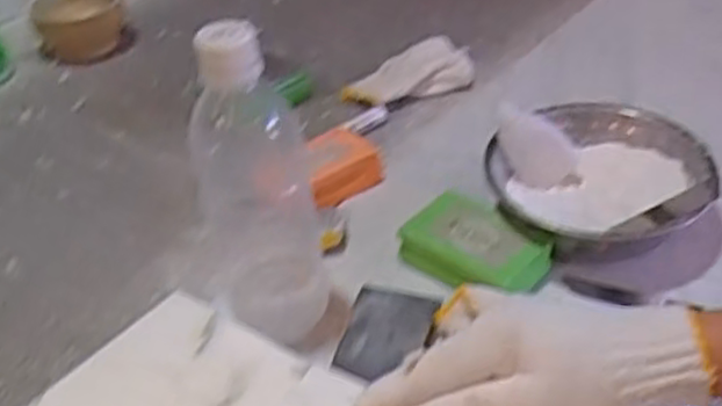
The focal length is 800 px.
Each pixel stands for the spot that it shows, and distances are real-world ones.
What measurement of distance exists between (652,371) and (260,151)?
0.811ft

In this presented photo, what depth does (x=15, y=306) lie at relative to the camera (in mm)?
595

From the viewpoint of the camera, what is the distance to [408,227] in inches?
22.17

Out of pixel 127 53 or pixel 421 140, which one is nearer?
pixel 421 140

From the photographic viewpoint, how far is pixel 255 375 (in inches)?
18.94

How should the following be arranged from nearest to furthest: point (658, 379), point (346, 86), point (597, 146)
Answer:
point (658, 379) → point (597, 146) → point (346, 86)

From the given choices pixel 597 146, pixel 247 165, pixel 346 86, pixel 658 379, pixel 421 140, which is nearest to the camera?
pixel 658 379

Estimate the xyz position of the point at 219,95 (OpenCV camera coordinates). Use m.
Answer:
(-0.074, -0.056, 0.436)

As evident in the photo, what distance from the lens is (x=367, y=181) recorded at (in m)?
0.641

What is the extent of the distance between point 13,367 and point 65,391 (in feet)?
0.286

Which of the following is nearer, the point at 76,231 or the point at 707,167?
the point at 707,167

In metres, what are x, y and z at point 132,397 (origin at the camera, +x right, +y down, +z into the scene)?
(-0.132, 0.114, 0.478)

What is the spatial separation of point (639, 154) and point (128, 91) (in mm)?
494

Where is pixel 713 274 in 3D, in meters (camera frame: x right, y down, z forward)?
(0.243, 0.049, 0.533)

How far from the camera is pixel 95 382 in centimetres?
48.7

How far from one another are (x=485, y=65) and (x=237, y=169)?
1.266 feet

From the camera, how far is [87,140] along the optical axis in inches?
29.79

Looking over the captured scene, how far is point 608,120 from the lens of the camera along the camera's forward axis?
0.628 m

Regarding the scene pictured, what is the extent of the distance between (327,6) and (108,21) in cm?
23.5

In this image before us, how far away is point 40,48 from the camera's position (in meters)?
0.885

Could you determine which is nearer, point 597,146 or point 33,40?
point 597,146

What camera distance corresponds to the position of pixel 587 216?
0.581 m

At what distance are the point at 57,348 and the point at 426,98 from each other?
38.7cm
